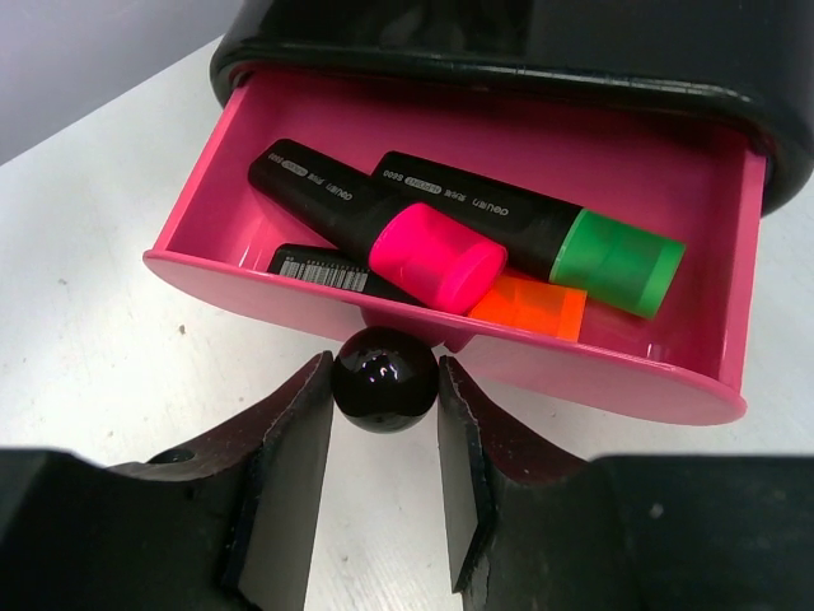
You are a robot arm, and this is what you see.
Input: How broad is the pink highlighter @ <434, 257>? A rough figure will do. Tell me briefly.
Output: Approximately 1 inch.
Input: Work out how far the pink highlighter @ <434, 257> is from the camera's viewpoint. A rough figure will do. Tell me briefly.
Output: It's 5 inches away.
